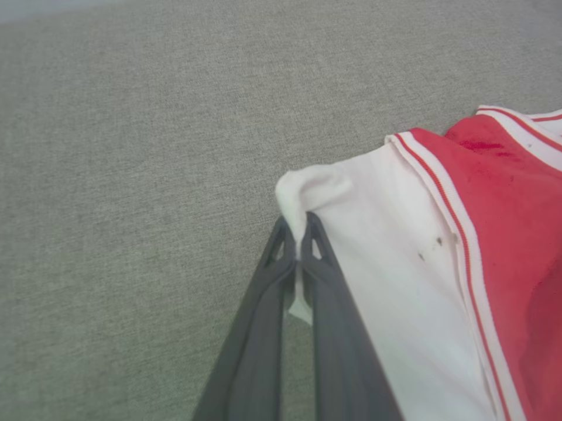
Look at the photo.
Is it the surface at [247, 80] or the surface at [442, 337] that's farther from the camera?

the surface at [247, 80]

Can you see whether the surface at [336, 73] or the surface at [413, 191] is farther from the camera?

the surface at [336, 73]

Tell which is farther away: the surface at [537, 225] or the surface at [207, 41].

the surface at [207, 41]

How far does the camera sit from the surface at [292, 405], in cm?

12.5cm

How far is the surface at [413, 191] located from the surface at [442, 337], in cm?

7.4cm

